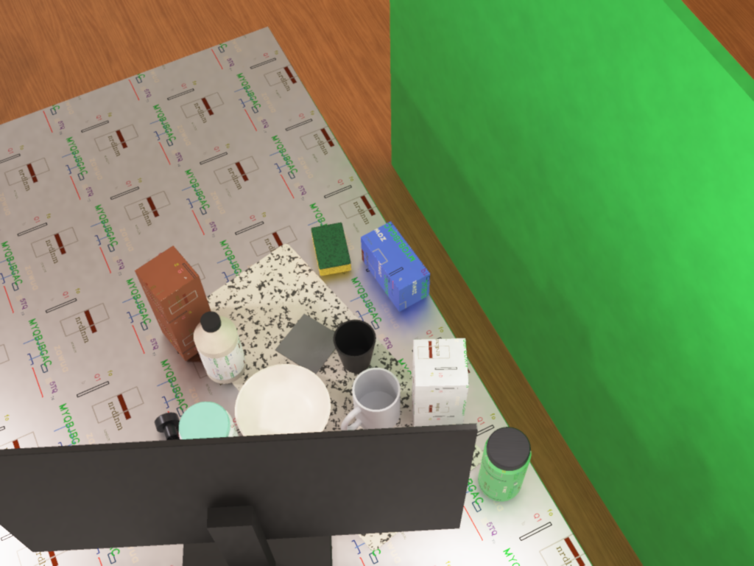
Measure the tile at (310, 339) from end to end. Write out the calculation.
Actual size ≈ 8.1 cm
Opposite edges: (296, 363), (321, 323)
Size in pixels = sqrt((321 - 296)^2 + (363 - 323)^2) = 47 px
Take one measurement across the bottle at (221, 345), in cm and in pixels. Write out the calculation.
Actual size ≈ 6.4 cm
Opposite edges: (200, 353), (239, 340)
Size in pixels = sqrt((239 - 200)^2 + (353 - 340)^2) = 41 px
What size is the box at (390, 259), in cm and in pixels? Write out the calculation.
Actual size ≈ 14.2 cm
Opposite edges: (371, 231), (420, 300)
Size in pixels = sqrt((420 - 371)^2 + (300 - 231)^2) = 85 px
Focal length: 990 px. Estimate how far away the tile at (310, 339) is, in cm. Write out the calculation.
Depth = focal length * actual size / size in pixels = 990 * 8.1 / 47 = 170.6 cm
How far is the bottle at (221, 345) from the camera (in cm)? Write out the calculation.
Depth = focal length * actual size / size in pixels = 990 * 6.4 / 41 = 154.5 cm
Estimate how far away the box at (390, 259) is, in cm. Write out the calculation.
Depth = focal length * actual size / size in pixels = 990 * 14.2 / 85 = 165.4 cm
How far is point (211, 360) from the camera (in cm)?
152.8
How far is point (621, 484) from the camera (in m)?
2.010
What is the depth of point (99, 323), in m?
1.666
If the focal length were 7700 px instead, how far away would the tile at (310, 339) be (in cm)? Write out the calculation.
Depth = focal length * actual size / size in pixels = 7700 * 8.1 / 47 = 1327.0 cm
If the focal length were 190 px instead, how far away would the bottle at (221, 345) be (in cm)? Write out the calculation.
Depth = focal length * actual size / size in pixels = 190 * 6.4 / 41 = 29.7 cm
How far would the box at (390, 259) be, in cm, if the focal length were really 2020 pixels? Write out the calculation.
Depth = focal length * actual size / size in pixels = 2020 * 14.2 / 85 = 337.5 cm
